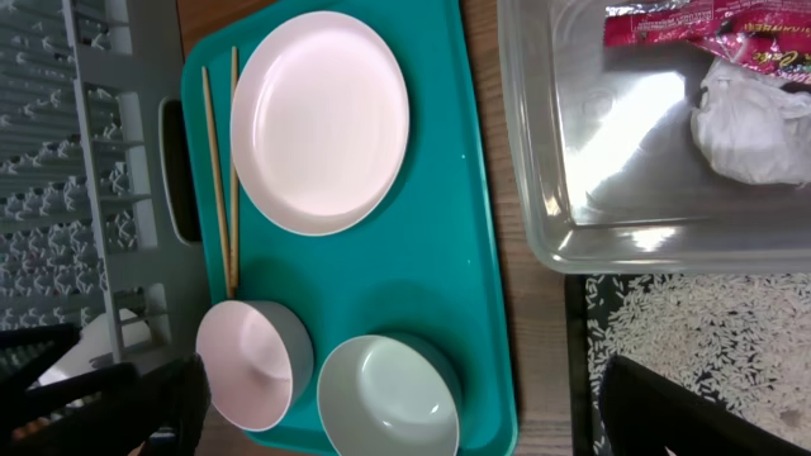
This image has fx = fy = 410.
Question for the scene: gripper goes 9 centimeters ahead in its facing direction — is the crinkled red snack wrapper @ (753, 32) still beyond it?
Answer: yep
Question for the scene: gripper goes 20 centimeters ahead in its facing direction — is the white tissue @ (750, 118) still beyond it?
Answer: nope
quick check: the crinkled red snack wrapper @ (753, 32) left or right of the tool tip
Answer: right
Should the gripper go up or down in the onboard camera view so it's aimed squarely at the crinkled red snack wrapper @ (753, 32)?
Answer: up
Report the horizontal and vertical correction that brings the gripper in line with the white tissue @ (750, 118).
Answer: 17.9 centimeters to the right, 3.5 centimeters up
